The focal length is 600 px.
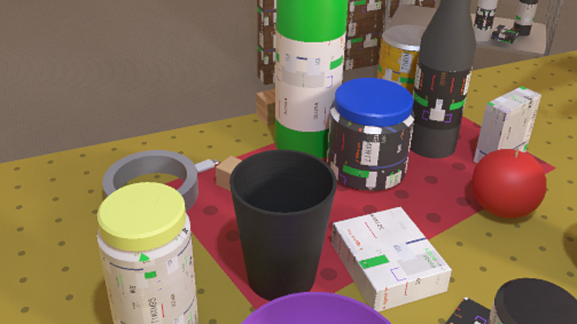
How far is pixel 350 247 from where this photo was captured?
0.54m

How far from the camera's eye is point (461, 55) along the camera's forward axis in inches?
24.74

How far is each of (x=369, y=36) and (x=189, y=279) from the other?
6.981 ft

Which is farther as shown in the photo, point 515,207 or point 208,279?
point 515,207

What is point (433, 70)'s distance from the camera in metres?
0.65

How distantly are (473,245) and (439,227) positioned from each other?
0.04 metres

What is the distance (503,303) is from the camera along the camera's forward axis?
0.36 meters

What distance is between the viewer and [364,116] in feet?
1.96

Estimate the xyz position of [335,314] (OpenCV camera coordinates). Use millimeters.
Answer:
(37, 119, 479)

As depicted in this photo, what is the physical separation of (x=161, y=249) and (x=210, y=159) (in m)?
0.29

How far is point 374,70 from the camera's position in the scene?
250.2cm

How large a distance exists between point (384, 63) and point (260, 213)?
1.153 feet

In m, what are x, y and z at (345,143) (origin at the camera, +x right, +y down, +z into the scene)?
(0.060, -0.019, 0.623)

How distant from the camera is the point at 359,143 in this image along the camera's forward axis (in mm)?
613

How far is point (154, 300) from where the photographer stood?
42.5cm
